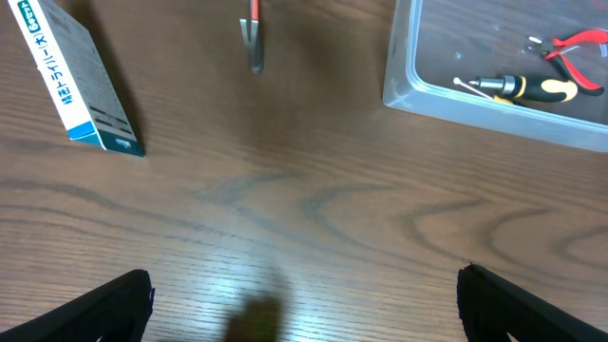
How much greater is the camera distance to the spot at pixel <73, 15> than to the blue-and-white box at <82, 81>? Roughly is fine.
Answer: 6 centimetres
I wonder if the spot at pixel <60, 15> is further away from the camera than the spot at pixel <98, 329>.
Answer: yes
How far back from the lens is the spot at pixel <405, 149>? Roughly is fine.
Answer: 35 centimetres
